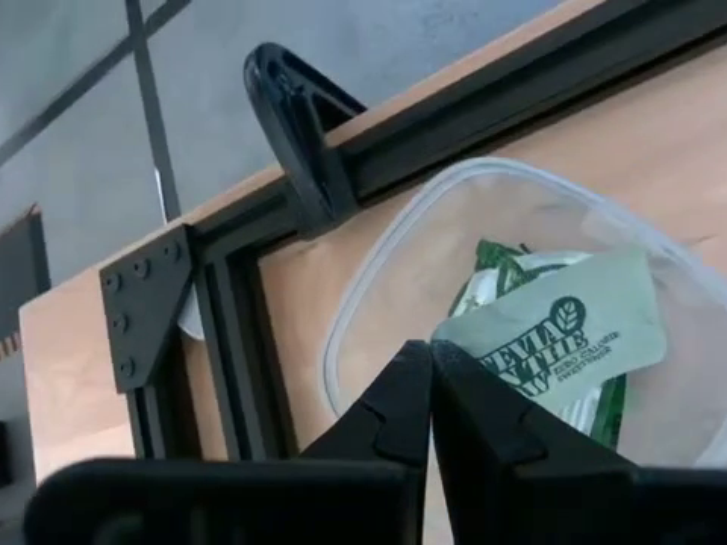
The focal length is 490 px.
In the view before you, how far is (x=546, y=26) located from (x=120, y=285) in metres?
0.200

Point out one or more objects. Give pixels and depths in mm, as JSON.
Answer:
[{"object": "sachet", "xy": [568, 336], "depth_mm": 112}]

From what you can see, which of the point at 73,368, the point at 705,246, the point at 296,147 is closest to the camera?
the point at 705,246

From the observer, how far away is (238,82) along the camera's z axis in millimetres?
1322

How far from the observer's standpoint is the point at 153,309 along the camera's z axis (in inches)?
8.37

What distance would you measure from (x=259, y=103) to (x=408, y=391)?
0.129 metres

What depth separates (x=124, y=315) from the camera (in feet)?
0.723

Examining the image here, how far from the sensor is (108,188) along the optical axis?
5.144 ft

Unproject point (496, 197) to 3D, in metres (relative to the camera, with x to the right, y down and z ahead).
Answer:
(0.045, -0.025, 0.166)

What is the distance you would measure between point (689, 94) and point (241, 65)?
4.437 feet

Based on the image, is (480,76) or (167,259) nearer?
(480,76)

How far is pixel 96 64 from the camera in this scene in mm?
1654

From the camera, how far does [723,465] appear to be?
0.421ft

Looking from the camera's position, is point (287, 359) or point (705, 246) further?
point (287, 359)

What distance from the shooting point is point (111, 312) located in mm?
225

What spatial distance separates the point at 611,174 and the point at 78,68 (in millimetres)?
2007

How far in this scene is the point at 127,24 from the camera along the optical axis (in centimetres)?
158.8

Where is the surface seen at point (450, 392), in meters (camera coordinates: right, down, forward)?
(0.014, 0.020, 0.080)
